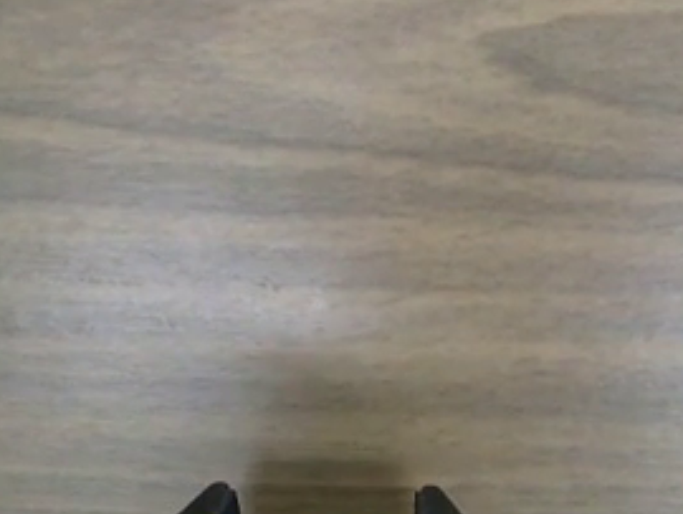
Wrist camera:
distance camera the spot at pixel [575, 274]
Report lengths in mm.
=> 153 mm.
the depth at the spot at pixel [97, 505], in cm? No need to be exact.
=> 16 cm.
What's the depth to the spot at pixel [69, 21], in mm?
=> 160 mm.
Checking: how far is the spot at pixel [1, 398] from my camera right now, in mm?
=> 160 mm.
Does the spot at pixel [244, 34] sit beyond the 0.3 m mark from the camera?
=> No.
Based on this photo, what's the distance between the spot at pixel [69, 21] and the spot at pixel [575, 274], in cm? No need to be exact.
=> 9 cm.
